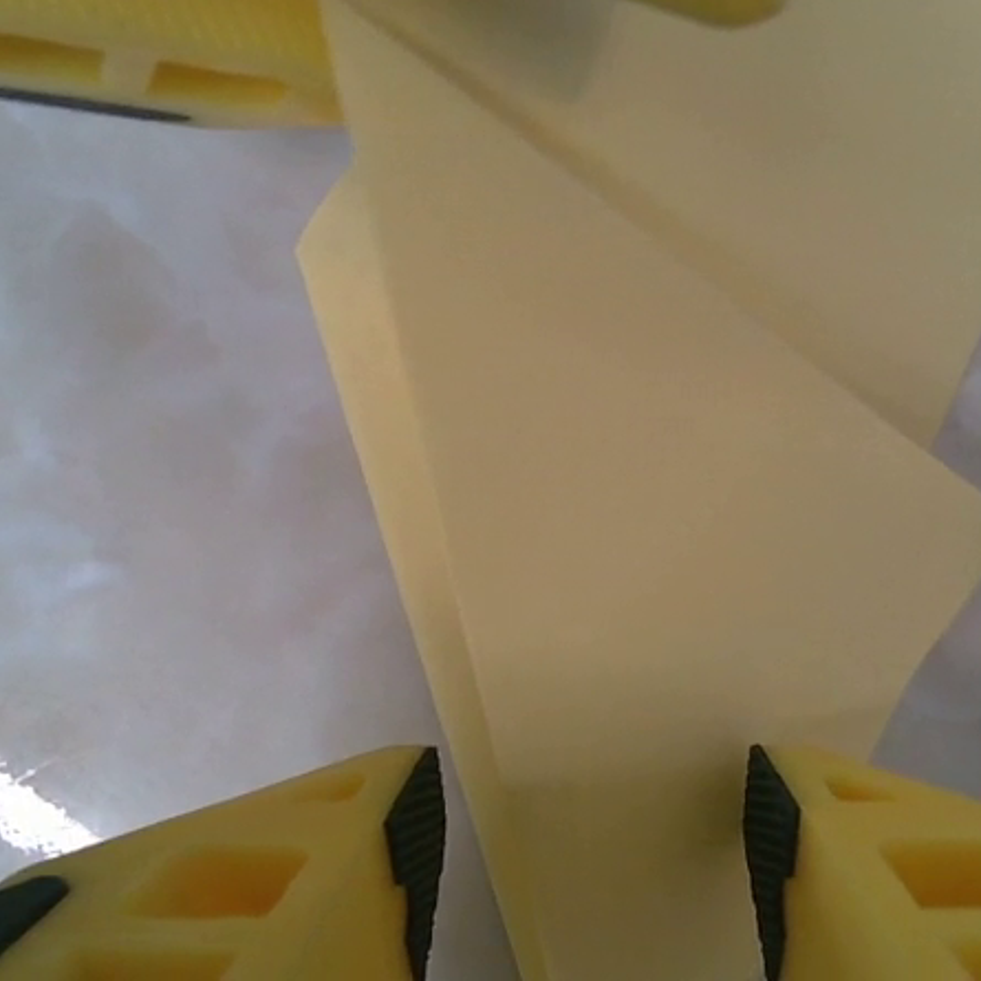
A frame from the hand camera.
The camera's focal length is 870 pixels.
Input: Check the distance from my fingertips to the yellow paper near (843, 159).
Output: ~9.8 cm.
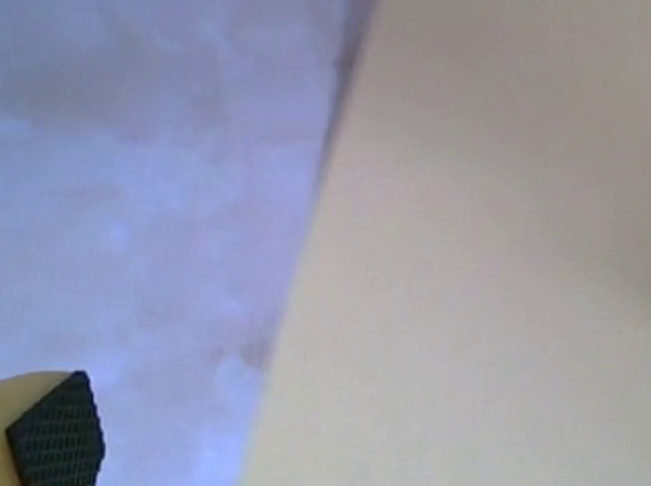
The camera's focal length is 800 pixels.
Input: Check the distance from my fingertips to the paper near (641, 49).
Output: ~12.3 cm.
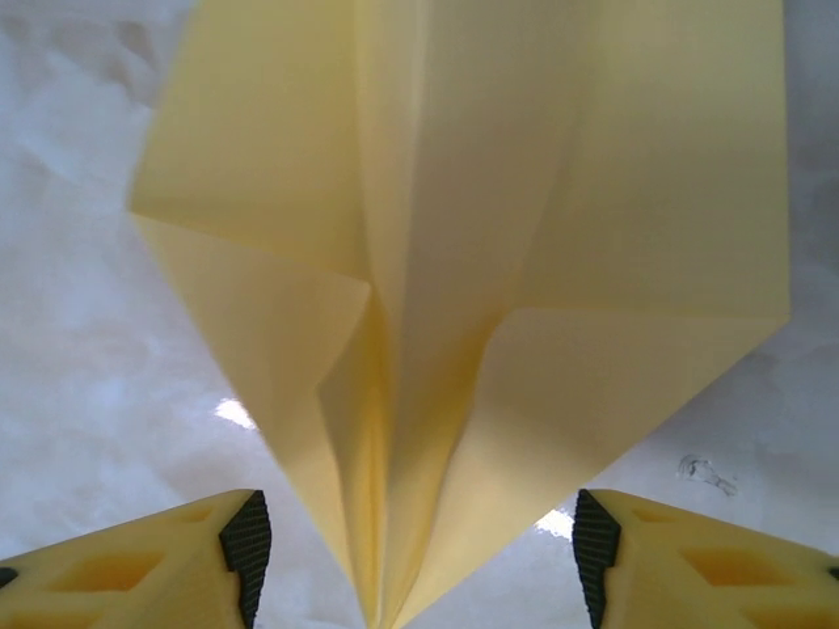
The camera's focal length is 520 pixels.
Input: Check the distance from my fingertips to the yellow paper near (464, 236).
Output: ~6.3 cm.
